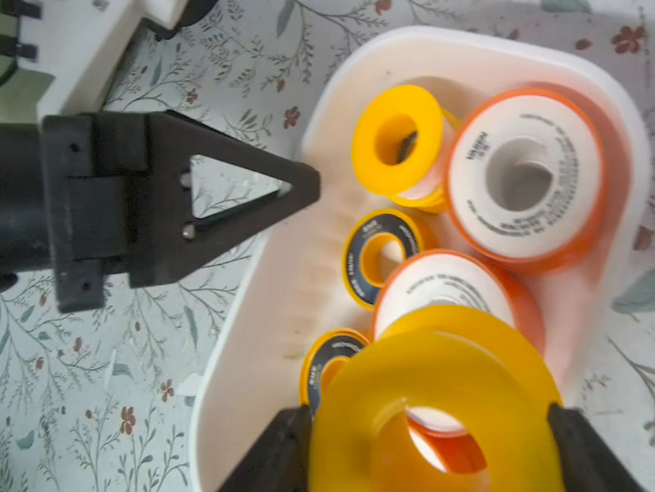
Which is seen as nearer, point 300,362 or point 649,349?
point 649,349

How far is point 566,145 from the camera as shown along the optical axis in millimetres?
162

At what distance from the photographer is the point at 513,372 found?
0.09 meters

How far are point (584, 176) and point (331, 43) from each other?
0.23 meters

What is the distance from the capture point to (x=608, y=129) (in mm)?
150

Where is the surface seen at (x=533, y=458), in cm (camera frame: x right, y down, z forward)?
(4.2, 4.0, 8.5)

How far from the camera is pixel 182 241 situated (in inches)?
7.85

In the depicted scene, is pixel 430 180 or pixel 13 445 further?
pixel 13 445

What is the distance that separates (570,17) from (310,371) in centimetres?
24.0

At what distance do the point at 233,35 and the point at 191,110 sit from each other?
73 millimetres

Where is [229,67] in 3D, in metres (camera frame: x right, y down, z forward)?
(-0.084, -0.149, 0.400)

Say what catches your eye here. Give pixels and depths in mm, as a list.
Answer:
- held yellow spool [438, 489]: 106 mm

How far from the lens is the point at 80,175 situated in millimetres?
170

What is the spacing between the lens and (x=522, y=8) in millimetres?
235

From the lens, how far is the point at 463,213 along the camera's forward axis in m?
0.19

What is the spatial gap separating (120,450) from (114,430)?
0.052 ft

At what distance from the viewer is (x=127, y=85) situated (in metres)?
0.49
